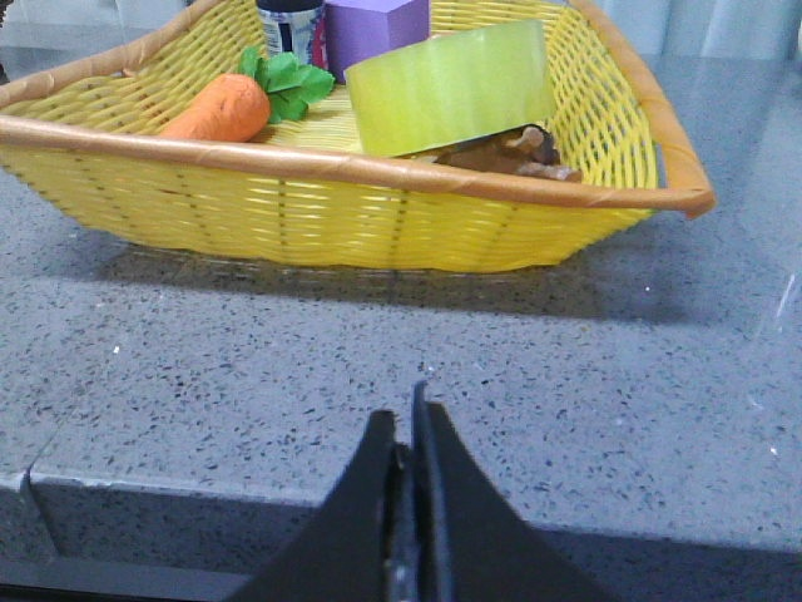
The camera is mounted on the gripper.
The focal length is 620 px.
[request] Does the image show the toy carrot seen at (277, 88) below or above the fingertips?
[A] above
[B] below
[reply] A
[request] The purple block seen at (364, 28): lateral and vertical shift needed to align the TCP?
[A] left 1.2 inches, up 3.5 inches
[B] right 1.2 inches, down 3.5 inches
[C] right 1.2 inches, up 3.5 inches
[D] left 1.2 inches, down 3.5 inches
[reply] A
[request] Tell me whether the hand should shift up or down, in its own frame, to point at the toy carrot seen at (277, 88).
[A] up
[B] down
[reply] A
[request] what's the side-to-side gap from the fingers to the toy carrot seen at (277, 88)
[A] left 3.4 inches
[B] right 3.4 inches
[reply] A
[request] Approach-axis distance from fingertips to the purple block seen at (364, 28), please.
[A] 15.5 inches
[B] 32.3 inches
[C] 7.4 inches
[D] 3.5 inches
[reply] A
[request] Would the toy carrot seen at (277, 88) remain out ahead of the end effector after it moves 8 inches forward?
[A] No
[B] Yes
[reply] B
